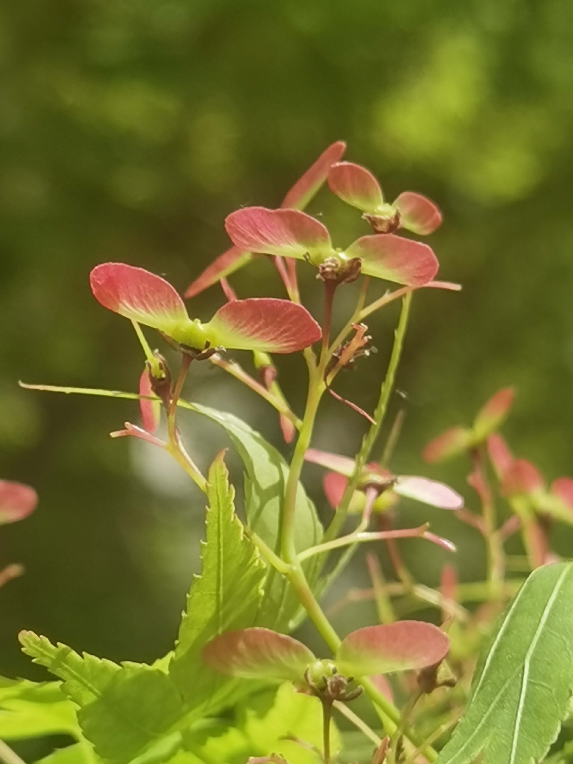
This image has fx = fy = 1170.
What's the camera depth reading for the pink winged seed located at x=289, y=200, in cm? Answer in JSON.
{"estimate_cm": 12.8}
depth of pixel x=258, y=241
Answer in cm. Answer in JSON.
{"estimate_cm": 10.6}
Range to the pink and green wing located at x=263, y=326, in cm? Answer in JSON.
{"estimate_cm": 10.1}
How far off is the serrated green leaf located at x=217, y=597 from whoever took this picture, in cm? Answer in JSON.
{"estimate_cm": 10.6}
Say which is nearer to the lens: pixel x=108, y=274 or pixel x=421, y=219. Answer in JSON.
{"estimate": "pixel x=108, y=274"}
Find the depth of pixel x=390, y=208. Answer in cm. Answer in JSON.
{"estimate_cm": 12.0}
